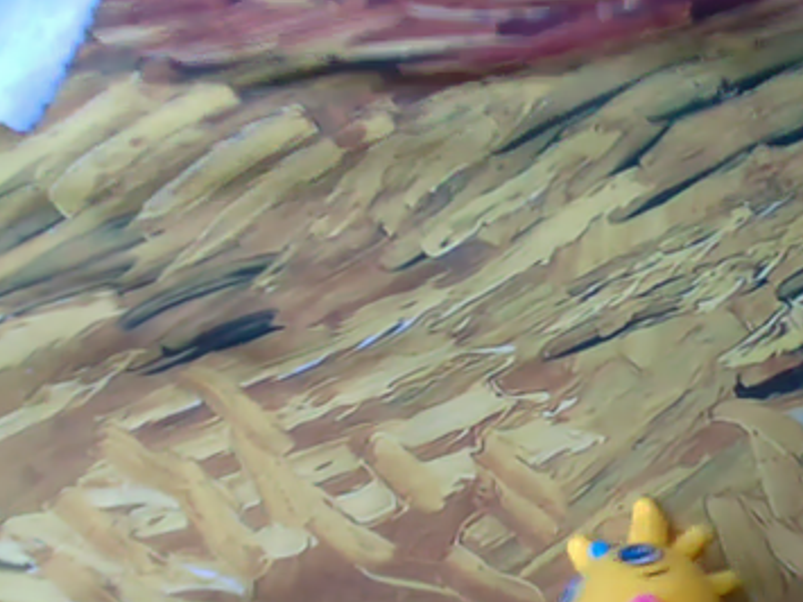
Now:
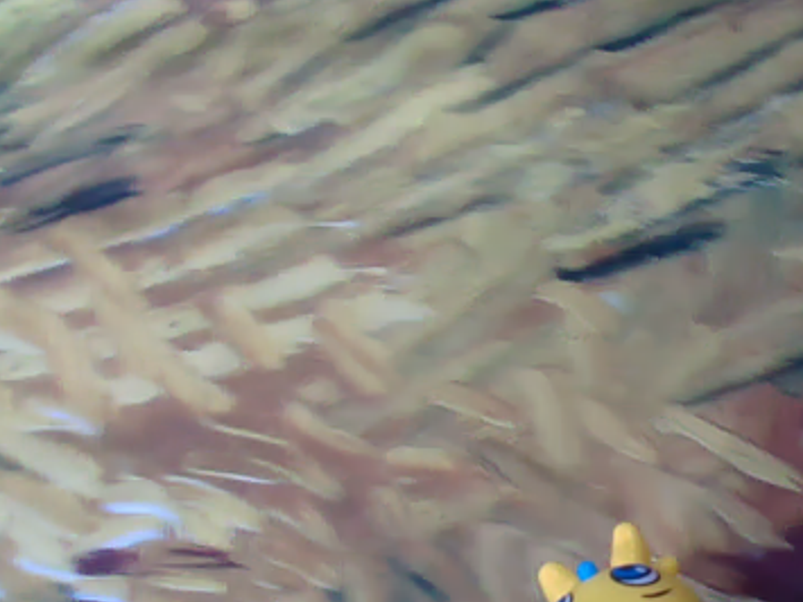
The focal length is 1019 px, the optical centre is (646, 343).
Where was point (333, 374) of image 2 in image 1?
[498, 513]
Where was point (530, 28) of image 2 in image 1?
[689, 127]
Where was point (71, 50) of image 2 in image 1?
[195, 180]
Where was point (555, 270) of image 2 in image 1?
[735, 387]
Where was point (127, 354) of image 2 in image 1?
[273, 501]
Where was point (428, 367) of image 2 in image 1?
[598, 502]
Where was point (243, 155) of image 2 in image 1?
[389, 281]
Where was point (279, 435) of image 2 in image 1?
[443, 583]
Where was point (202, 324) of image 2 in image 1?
[353, 465]
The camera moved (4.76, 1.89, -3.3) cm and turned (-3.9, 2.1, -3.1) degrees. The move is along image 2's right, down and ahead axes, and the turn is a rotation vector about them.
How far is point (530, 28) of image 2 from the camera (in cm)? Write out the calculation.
Match in image 1: (689, 127)
Lens distortion: small
With the camera's turn undone = (689, 127) rotated by (3.9, -2.1, 3.1) degrees = (666, 55)
Disparity in x = 666 - 530 = 136 px
Pixels from centre = 666 - 646 = 20 px
Depth = (focal length · move right - pixels from centre · move ahead) / disparity = (1019 · 4.76 - 20 · (-3.3)) / 136 = (4850.44 - (-66)) / 136 = 4916.44 / 136 = 36.2 cm
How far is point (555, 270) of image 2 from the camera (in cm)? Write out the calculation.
Match in image 1: (735, 387)
Lens distortion: small
With the camera's turn undone = (735, 387) rotated by (3.9, -2.1, 3.1) degrees = (697, 321)
Disparity in x = 697 - 555 = 142 px
Pixels from centre = 697 - 646 = 51 px
Depth = (focal length · move right - pixels from centre · move ahead) / disparity = (1019 · 4.76 - 51 · (-3.3)) / 142 = (4850.44 - (-168.3)) / 142 = 5018.74 / 142 = 35.3 cm
